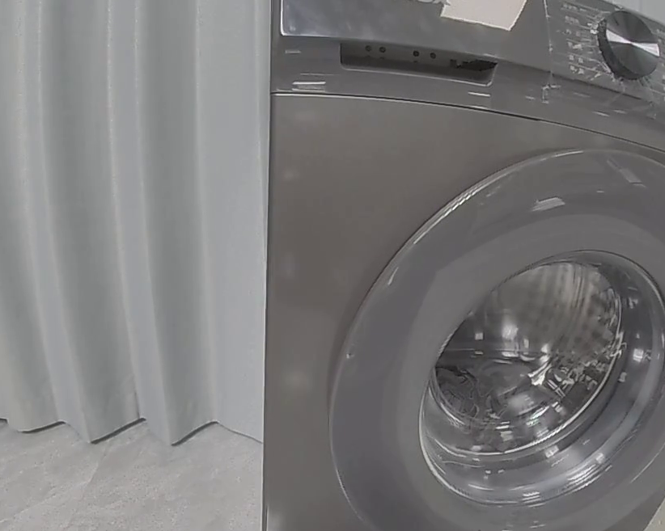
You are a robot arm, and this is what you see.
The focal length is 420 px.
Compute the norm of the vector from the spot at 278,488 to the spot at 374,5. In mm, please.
461
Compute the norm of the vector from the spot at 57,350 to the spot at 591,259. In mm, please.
1016
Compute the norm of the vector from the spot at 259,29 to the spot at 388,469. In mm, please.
747
